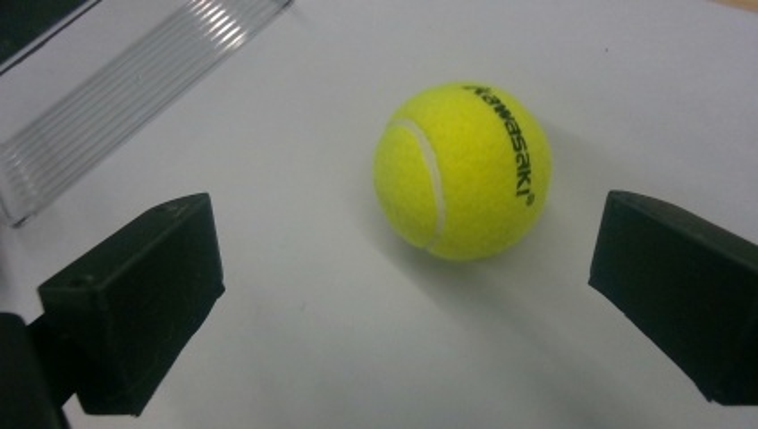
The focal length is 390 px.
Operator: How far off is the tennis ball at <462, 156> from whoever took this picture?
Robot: It's roughly 121mm from the lens.
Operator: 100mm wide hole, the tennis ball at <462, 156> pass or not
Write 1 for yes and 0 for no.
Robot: 1
